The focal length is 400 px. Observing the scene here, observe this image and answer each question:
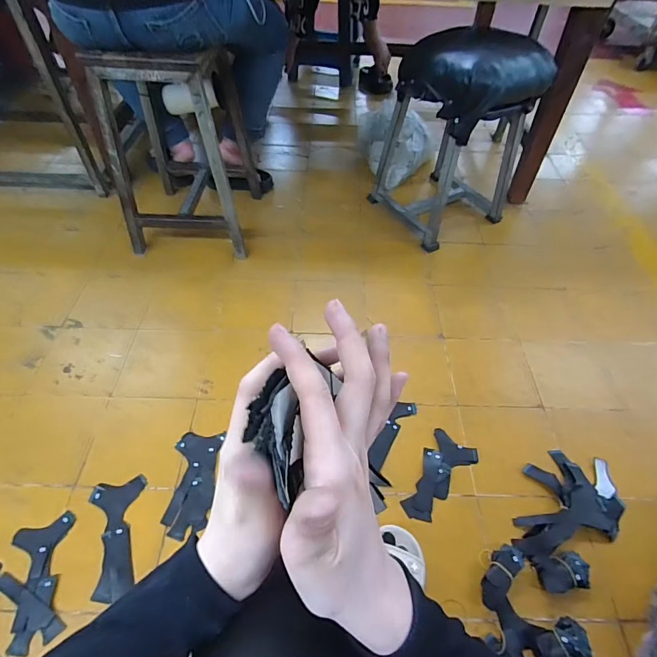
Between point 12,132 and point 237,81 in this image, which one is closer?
point 237,81

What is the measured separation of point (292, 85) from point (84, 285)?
1436mm

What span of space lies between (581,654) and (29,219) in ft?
5.559

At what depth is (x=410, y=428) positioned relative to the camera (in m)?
0.875

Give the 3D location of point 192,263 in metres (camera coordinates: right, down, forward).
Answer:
(-0.396, -0.189, 1.163)

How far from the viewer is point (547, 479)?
2.650 feet

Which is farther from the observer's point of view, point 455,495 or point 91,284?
point 91,284

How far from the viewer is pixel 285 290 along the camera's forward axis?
1.129 metres

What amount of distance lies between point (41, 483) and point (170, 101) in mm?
1005

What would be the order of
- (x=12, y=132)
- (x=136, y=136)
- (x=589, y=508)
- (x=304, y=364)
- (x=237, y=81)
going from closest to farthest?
(x=304, y=364) < (x=589, y=508) < (x=237, y=81) < (x=136, y=136) < (x=12, y=132)

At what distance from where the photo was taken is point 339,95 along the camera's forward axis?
6.560 ft

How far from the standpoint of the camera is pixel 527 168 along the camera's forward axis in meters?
1.309

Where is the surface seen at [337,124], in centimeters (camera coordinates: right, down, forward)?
(4.6, -106.0, 206.5)

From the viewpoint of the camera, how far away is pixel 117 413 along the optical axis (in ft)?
2.873

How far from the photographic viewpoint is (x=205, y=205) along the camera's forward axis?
137.4cm

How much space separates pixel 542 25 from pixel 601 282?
0.899m

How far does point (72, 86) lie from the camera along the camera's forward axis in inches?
43.84

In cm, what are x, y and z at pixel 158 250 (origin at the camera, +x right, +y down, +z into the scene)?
(-50.7, -23.2, 118.6)

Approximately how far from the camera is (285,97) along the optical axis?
1.923 meters

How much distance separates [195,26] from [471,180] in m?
1.326

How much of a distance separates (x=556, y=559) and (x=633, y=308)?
0.693 metres

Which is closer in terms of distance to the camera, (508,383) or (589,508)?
(589,508)

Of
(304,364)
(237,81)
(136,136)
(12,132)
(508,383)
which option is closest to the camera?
(304,364)
